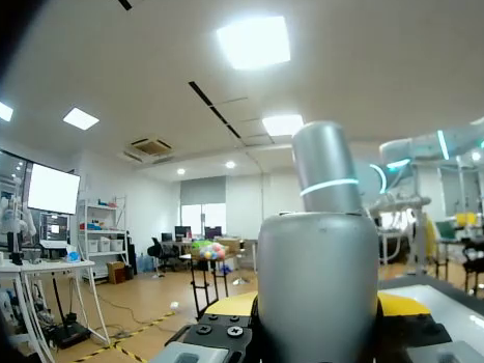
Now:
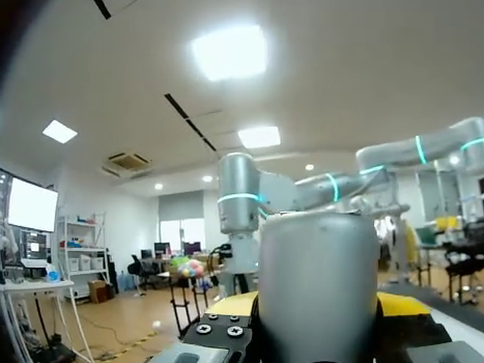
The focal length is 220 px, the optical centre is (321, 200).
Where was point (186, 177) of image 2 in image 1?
[208, 163]
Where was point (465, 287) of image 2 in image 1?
[481, 285]
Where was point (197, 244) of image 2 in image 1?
[218, 228]
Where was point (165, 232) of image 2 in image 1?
[186, 216]
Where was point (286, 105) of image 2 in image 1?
[311, 94]
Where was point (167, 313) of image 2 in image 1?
[185, 295]
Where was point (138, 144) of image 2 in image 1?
[161, 130]
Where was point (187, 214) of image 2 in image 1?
[208, 199]
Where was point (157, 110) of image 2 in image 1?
[180, 98]
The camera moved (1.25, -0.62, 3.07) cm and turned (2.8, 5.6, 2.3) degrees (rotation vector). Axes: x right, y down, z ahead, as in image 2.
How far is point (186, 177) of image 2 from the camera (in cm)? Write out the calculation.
In image 1: (208, 163)
Lens distortion: too large to triangulate
Depth by eye ≈ 408.6 cm
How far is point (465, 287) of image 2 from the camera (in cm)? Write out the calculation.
In image 1: (481, 285)
Lens distortion: too large to triangulate
Depth by eye ≈ 220.9 cm
